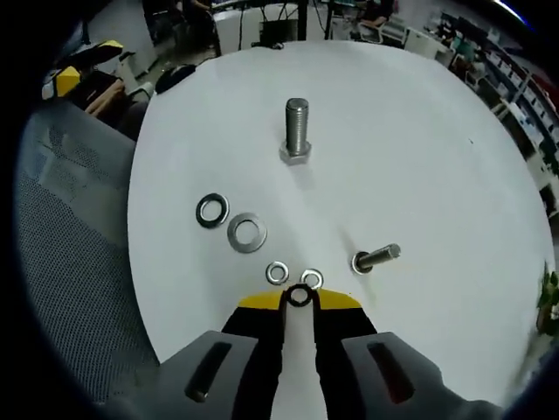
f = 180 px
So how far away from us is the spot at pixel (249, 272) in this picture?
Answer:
I'd say 14.7 cm.
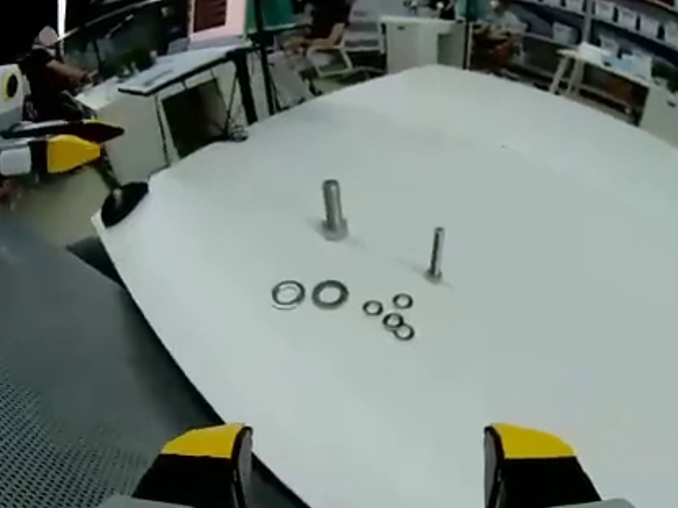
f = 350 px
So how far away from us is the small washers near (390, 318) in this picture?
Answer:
I'd say 30.8 cm.
